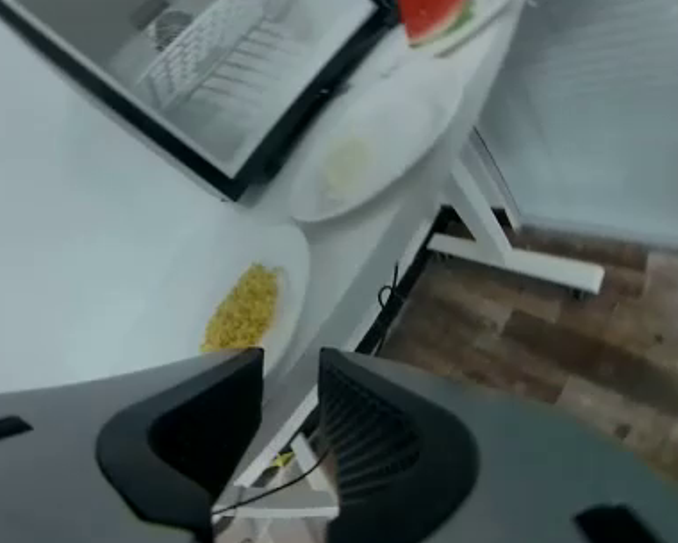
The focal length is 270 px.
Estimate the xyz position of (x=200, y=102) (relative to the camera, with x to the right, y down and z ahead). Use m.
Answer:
(-0.257, -0.316, 0.401)

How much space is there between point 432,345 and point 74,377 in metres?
1.09

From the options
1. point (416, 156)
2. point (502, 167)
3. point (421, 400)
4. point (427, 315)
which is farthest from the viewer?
point (427, 315)

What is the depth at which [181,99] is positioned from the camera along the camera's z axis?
38.0cm

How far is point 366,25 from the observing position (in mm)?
321

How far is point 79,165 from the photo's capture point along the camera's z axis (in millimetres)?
411

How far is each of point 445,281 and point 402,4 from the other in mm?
890

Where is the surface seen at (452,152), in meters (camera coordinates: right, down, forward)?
(0.065, -0.063, 0.138)

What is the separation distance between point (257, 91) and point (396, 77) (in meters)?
0.39

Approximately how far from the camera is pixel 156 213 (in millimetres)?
538

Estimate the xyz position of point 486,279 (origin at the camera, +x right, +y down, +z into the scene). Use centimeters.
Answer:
(47.9, 3.7, 85.9)

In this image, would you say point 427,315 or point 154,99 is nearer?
point 154,99

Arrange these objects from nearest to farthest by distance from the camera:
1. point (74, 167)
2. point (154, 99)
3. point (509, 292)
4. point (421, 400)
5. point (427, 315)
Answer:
1. point (421, 400)
2. point (154, 99)
3. point (74, 167)
4. point (509, 292)
5. point (427, 315)

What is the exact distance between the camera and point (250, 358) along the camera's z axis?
100 millimetres

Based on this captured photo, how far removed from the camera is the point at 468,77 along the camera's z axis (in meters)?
0.14

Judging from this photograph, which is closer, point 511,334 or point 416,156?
point 416,156

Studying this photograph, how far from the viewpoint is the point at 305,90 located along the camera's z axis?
1.010 ft

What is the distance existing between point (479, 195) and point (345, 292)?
60.0 cm

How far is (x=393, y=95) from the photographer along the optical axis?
183 mm

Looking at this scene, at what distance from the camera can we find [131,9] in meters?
0.26

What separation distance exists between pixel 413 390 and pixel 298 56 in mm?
633

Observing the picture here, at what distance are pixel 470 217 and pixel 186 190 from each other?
0.70m

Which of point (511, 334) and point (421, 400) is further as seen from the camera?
point (511, 334)
